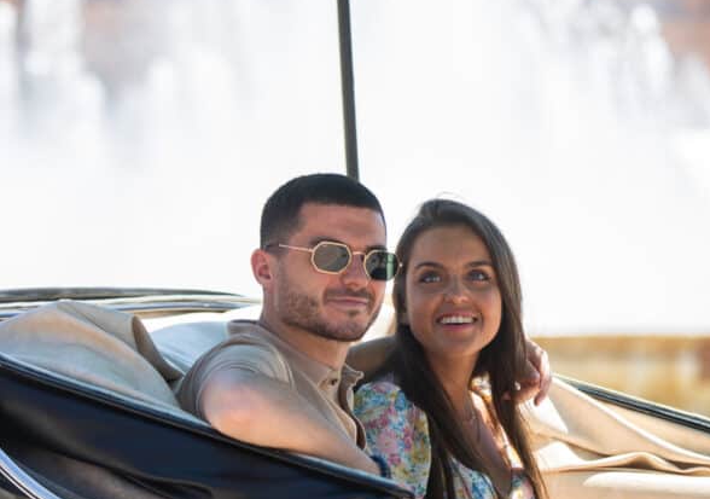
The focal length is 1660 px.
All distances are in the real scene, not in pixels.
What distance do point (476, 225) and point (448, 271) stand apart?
0.36ft

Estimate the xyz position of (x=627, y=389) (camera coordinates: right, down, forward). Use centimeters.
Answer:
(152, 78, 920)

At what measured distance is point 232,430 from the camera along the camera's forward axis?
2526mm

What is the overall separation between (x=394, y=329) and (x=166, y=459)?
3.64 feet

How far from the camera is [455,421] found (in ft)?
10.4

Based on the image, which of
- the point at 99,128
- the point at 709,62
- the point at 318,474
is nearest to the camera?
the point at 318,474

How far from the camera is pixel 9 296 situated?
3.49 metres

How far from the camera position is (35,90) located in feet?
107

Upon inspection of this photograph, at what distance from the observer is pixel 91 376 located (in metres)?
2.71

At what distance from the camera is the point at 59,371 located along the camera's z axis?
273cm

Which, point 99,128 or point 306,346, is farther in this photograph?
point 99,128

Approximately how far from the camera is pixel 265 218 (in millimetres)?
2958

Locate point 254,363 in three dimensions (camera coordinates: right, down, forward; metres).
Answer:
(-0.16, 0.18, 2.66)

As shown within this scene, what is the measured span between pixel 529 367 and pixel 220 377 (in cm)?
101

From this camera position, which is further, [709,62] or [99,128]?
[709,62]

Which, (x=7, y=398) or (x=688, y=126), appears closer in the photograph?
(x=7, y=398)

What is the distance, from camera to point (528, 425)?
3622 millimetres

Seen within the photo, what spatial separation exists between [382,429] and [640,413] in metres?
0.84

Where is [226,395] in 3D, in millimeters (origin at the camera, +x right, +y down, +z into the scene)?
(-196, 223, 2542)

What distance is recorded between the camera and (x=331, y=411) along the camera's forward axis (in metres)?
2.79

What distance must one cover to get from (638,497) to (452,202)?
2.59ft

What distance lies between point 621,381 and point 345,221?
21.5 feet

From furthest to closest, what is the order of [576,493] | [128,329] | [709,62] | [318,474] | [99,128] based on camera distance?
1. [709,62]
2. [99,128]
3. [576,493]
4. [128,329]
5. [318,474]
